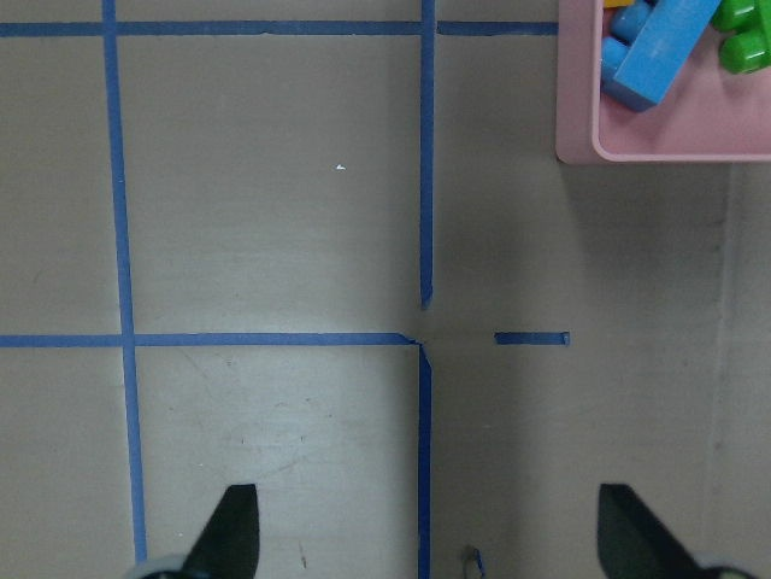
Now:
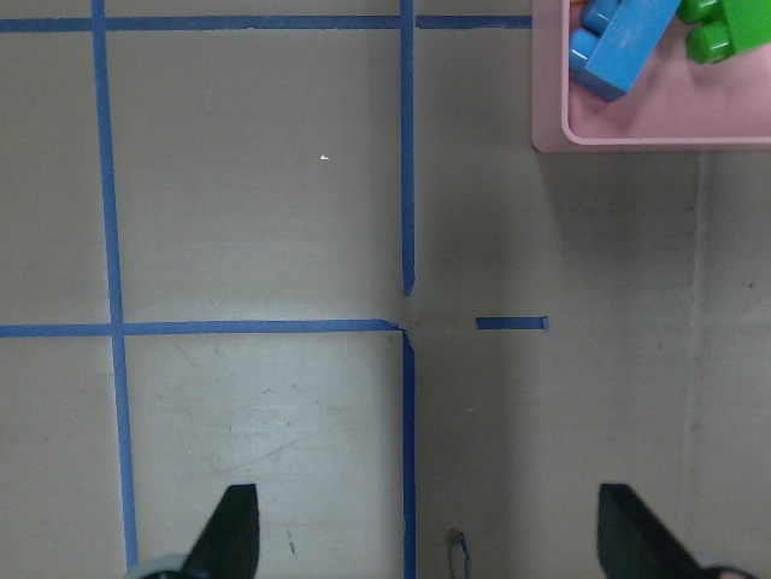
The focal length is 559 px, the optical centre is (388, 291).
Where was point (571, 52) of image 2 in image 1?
[601, 62]
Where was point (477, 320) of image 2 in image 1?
[496, 335]
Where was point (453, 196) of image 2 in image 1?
[473, 207]
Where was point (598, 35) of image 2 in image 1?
[627, 44]
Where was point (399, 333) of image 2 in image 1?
[416, 347]
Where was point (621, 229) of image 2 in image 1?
[646, 243]
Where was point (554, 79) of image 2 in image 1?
[583, 90]
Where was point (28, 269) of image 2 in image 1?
[38, 278]
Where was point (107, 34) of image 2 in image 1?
[118, 39]
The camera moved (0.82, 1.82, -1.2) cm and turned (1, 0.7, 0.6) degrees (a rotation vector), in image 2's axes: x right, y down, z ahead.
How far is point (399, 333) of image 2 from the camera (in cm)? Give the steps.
In image 1: (416, 347)
Lens distortion: small
Corrected for the turn = (416, 347) rotated by (-1, -0.7, -0.6) degrees = (410, 357)
Disparity in y = 357 - 333 = 24 px
Pixels from centre = 357 - 291 = 66 px
Depth = (focal length * move down - pixels from centre * move ahead) / disparity = (559 * 1.82 - 66 * (-1.2)) / 24 = (1017.38 - (-79.2)) / 24 = 1096.58 / 24 = 45.7 cm
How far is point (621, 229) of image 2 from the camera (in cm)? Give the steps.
In image 1: (646, 243)
Lens distortion: small
Corrected for the turn = (646, 243) rotated by (-1, -0.7, -0.6) degrees = (637, 250)
Disparity in y = 250 - 229 = 21 px
Pixels from centre = 250 - 291 = -41 px
Depth = (focal length * move down - pixels from centre * move ahead) / disparity = (559 * 1.82 - (-41) * (-1.2)) / 21 = (1017.38 - 49.2) / 21 = 968.18 / 21 = 46.1 cm
